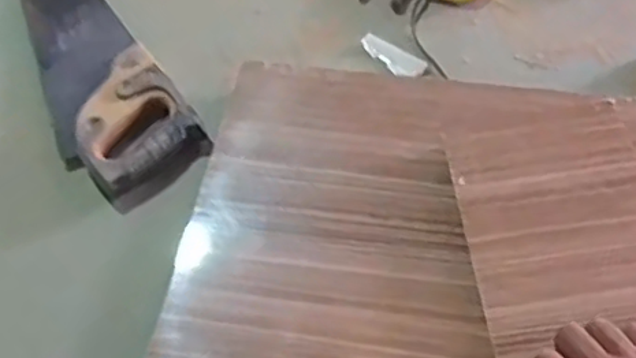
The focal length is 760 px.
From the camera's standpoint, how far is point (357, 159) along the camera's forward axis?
2.380ft

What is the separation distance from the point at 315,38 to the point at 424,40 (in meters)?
0.118

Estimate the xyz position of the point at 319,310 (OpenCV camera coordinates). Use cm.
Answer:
(0.1, 11.1, 64.2)

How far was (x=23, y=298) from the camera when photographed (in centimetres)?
67.0

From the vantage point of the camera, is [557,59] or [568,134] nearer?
[568,134]

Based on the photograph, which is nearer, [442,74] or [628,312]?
[628,312]

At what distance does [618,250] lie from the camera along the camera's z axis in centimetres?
62.7

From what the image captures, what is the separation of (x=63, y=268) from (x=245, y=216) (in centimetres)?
17.0

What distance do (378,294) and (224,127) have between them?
23.4 cm

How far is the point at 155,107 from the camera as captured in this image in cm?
77.3

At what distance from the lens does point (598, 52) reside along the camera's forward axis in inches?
30.96

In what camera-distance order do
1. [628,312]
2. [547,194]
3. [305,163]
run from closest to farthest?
1. [628,312]
2. [547,194]
3. [305,163]

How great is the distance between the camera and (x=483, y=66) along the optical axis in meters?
0.788

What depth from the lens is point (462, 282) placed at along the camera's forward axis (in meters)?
0.638

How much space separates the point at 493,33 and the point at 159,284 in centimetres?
43.2

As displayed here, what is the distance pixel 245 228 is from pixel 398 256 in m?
0.141

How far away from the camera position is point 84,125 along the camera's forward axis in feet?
2.491

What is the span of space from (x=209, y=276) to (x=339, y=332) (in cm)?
12.6

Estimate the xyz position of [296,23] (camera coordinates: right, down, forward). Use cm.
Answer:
(-2.3, -17.0, 84.1)

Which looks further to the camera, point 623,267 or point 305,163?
point 305,163

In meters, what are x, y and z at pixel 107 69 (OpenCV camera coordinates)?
(-0.225, -0.118, 0.829)

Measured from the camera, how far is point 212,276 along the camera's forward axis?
0.668 m

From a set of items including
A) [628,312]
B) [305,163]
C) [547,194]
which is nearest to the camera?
[628,312]
